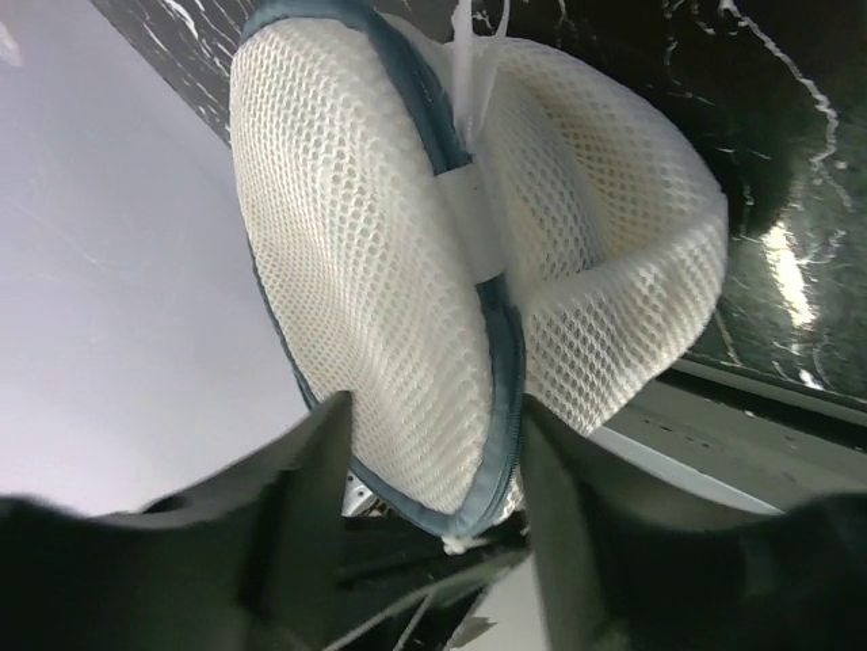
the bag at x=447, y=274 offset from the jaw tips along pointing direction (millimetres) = 8
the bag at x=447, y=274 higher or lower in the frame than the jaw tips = higher
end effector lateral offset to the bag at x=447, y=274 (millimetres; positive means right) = 4
